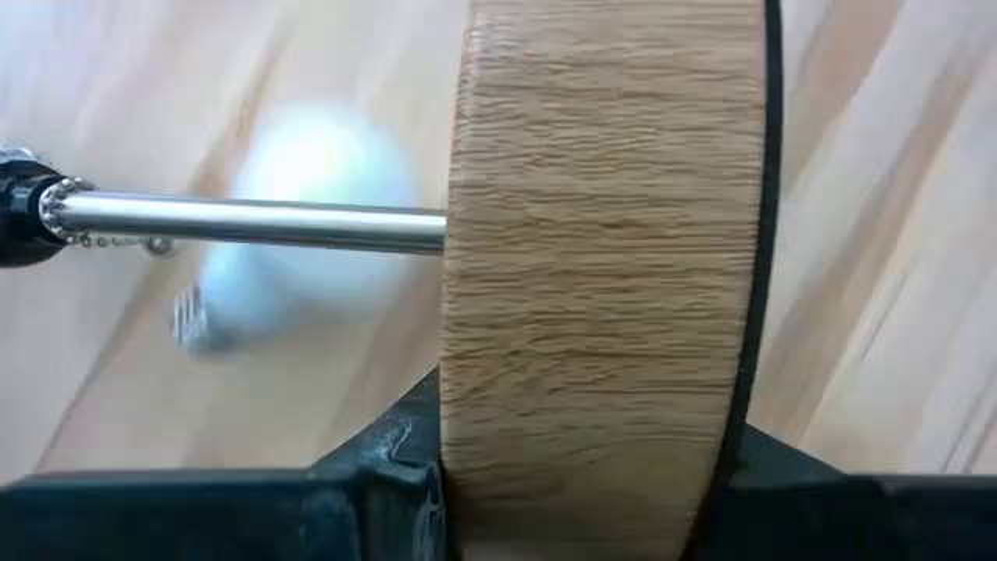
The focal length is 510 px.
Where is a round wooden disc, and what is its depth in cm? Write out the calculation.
Position in the image: (600, 281)
Edge pixels: (444, 272), (764, 287)
Size in pixels = sqrt((764 - 444)^2 + (287 - 272)^2) = 320 px
Real size: about 3.7 cm
Depth = focal length * real size / size in pixels = 510 * 3.7 / 320 = 5.9 cm
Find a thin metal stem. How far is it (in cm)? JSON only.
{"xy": [250, 220], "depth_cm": 12.9}
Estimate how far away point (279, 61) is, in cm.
20.5
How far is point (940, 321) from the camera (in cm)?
23.1
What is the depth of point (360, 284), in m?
0.207
